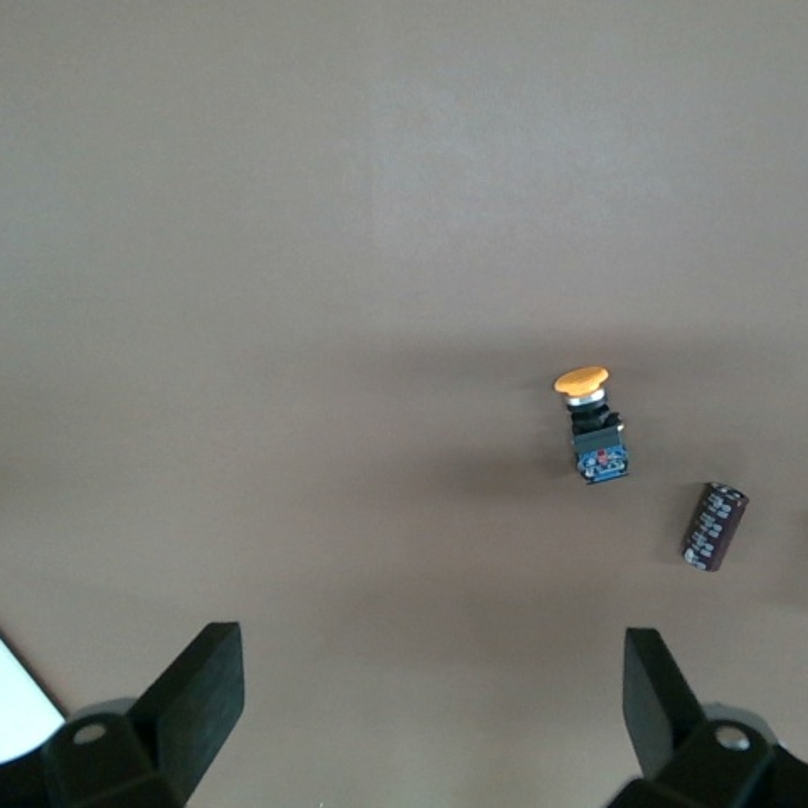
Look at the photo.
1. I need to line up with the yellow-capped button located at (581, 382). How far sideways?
right by 8.4 centimetres
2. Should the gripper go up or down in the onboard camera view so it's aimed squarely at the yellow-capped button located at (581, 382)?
up
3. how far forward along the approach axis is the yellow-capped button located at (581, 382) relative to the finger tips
30.2 centimetres
